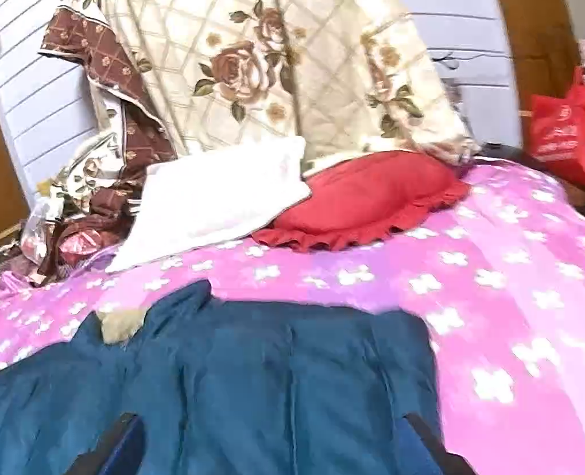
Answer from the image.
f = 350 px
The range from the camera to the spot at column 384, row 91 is 76.7cm.
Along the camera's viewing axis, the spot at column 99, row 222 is 84.0cm out.
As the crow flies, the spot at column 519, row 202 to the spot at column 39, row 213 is 120.4cm.
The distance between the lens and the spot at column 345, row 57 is 88.6cm.
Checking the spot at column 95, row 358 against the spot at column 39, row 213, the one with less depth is the spot at column 95, row 358.
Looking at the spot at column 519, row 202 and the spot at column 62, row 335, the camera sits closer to the spot at column 62, row 335.
